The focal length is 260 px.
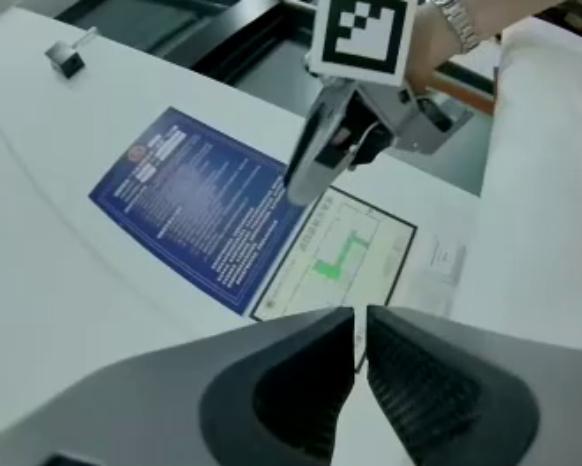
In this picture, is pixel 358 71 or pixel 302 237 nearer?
pixel 358 71

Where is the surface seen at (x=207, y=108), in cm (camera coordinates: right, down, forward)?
(-22.4, -30.4, 63.9)

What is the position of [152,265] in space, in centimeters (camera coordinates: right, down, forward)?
(-27.0, 6.9, 52.8)

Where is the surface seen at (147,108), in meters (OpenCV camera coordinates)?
(-0.400, -0.311, 0.656)

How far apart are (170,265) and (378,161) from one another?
481 millimetres

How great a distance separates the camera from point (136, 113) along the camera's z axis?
2.140ft

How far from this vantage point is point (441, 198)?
520mm

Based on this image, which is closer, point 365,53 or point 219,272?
point 365,53

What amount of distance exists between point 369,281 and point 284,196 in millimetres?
235

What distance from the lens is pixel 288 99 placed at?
119.0 centimetres

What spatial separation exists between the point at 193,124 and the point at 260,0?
1218mm

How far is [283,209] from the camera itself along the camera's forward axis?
0.538 m

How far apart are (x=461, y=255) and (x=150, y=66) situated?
100.2 centimetres

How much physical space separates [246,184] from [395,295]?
1.210ft

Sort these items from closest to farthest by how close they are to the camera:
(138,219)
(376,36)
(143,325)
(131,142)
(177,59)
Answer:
(376,36), (143,325), (138,219), (131,142), (177,59)

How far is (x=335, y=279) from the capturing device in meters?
0.490

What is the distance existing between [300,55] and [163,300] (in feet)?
4.593

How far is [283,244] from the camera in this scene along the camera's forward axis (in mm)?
517

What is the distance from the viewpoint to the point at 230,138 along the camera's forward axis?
1.975 ft

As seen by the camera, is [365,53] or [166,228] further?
[166,228]

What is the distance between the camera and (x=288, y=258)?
50.9 cm

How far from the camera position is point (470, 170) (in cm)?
91.4

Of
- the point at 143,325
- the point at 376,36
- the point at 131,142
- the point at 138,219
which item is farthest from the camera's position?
the point at 131,142
